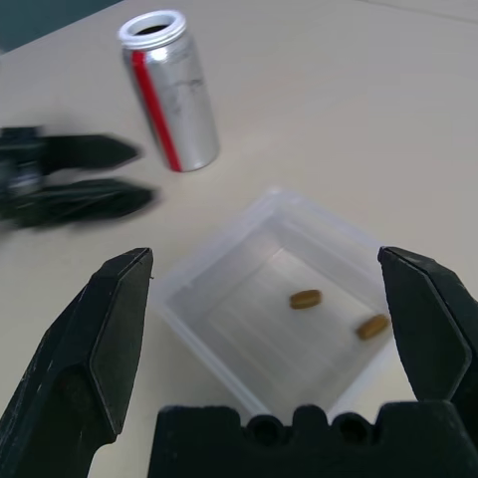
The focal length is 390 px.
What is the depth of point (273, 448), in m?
0.06
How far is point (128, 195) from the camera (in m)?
0.32
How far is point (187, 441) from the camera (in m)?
0.06
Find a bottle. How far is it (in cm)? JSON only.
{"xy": [170, 93], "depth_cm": 31.4}
